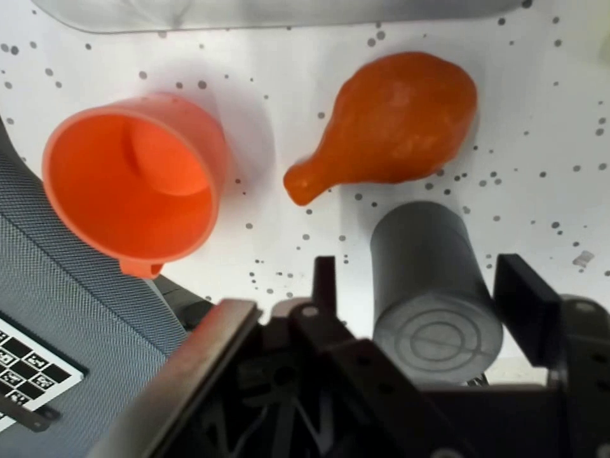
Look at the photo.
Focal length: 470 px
Query: What depth would a depth sensor at the camera report for the orange cup located at x=134, y=184?
1. 0.196 m
2. 0.093 m
Result: 1
Query: What distance separates the orange cup located at x=134, y=184 from the spot at pixel x=559, y=118?
1. 0.169 m
2. 0.303 m
3. 0.053 m
4. 0.094 m
Result: 1
Query: Distance of the orange-brown drumstick toy located at x=399, y=121 from the lens?
1. 0.024 m
2. 0.081 m
3. 0.149 m
4. 0.044 m
Result: 3
Query: Could you check which is nearer to the camera, the spot at pixel x=90, y=224 or the spot at pixel x=419, y=71?
1. the spot at pixel x=90, y=224
2. the spot at pixel x=419, y=71
Result: 2
